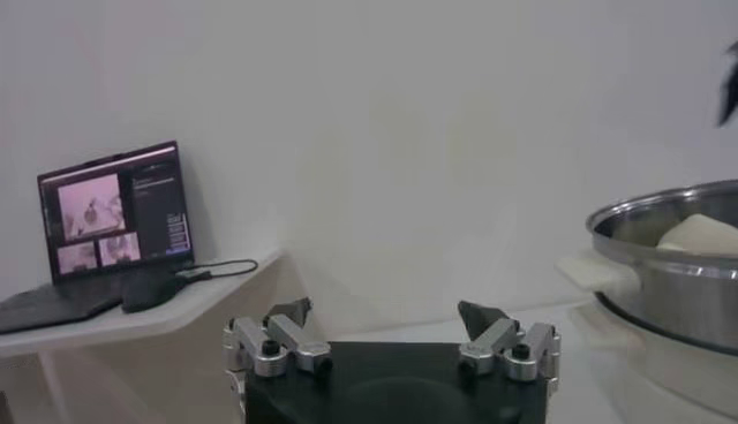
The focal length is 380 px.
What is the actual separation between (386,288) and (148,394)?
0.633 metres

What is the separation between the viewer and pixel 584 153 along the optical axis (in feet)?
2.172

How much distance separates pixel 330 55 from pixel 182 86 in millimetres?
317

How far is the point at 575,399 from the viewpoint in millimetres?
457

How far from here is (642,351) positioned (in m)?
0.322

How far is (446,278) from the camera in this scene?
0.730 m

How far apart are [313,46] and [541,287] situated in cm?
62.3

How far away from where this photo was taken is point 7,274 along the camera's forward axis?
89.9 cm

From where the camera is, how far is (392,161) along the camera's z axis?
720 millimetres

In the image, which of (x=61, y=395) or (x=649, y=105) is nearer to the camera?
(x=649, y=105)

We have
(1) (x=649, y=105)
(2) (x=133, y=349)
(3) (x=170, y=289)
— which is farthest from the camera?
(2) (x=133, y=349)

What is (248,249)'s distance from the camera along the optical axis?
2.593 feet

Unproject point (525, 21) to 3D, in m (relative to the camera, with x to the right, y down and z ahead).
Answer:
(0.268, -0.333, 0.652)

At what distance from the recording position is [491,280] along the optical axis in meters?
0.716

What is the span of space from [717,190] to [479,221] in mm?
341

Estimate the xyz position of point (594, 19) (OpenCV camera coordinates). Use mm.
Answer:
(377, -328, 633)

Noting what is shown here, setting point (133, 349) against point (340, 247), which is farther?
point (133, 349)

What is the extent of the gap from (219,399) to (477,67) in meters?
0.883

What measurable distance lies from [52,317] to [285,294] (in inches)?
14.81

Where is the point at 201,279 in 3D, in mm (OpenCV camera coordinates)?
(-277, 107, 616)

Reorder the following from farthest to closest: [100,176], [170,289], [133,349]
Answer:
[133,349] > [100,176] > [170,289]

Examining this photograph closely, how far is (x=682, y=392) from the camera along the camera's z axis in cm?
30.5

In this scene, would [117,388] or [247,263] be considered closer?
[247,263]
